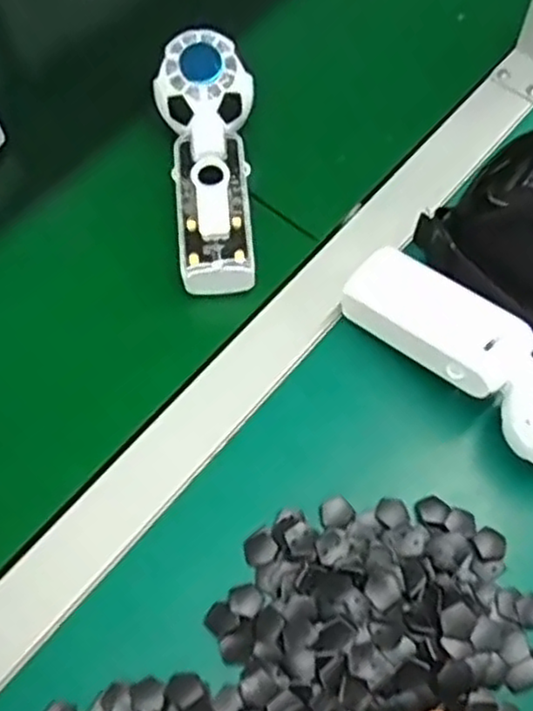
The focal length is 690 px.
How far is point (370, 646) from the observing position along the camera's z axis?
32.7 cm

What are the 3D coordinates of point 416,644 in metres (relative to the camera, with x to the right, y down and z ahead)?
(0.076, 0.147, 0.326)

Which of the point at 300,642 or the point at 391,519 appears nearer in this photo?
the point at 300,642

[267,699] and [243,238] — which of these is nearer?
[267,699]

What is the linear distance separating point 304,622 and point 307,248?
9.87 inches

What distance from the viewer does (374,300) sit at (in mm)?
406

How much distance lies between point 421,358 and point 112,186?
0.236 m

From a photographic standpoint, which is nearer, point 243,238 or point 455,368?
point 455,368

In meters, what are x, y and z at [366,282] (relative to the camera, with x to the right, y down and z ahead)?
(0.059, -0.040, 0.416)

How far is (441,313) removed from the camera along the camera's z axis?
1.291 ft

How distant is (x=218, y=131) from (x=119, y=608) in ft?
1.050

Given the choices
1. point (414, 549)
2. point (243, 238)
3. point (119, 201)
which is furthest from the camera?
point (119, 201)

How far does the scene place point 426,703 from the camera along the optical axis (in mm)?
316

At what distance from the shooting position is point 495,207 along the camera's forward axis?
420 mm

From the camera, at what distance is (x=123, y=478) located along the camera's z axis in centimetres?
46.5

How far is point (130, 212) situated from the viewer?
1.590 ft

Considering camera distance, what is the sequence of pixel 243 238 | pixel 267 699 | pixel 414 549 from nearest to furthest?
pixel 267 699 < pixel 414 549 < pixel 243 238

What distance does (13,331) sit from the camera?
0.473 metres

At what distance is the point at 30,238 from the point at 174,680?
0.995 feet

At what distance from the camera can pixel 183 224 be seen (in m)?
0.450

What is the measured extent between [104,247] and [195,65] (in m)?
0.126

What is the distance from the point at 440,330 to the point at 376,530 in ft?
0.383

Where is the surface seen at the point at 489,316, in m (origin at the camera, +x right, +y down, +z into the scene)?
(0.125, -0.020, 0.388)
